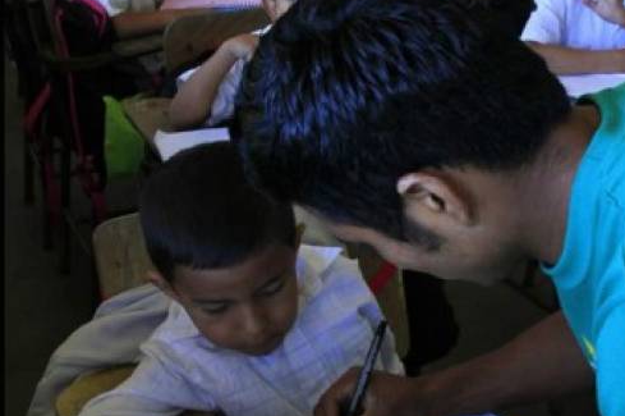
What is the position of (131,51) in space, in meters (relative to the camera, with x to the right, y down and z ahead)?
(-0.47, -0.40, 2.86)

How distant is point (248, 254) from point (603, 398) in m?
0.69

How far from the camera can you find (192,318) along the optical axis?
143 cm

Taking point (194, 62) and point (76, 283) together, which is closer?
point (194, 62)

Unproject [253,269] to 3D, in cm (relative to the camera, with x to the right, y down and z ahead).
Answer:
(-8, 8, 144)

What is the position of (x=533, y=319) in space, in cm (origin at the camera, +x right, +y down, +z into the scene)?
(58, 29, 285)

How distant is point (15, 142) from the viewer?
13.1 ft

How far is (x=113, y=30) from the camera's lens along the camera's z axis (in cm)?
291

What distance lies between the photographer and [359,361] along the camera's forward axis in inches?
59.1

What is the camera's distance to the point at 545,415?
8.11ft

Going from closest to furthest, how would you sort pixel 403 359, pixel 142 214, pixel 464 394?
1. pixel 464 394
2. pixel 142 214
3. pixel 403 359

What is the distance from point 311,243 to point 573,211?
35.4 inches

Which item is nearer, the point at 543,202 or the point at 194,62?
the point at 543,202

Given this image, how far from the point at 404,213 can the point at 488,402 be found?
18.0 inches

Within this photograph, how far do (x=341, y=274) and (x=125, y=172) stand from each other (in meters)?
1.21

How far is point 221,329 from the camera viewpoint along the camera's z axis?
140 cm

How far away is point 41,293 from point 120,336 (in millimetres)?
1735

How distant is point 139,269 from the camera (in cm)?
170

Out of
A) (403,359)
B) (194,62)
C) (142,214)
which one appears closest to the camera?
(142,214)

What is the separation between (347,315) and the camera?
1496 mm

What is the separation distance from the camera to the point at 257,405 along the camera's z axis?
1.43 meters

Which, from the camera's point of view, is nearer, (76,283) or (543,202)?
(543,202)

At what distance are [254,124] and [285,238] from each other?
0.49 meters
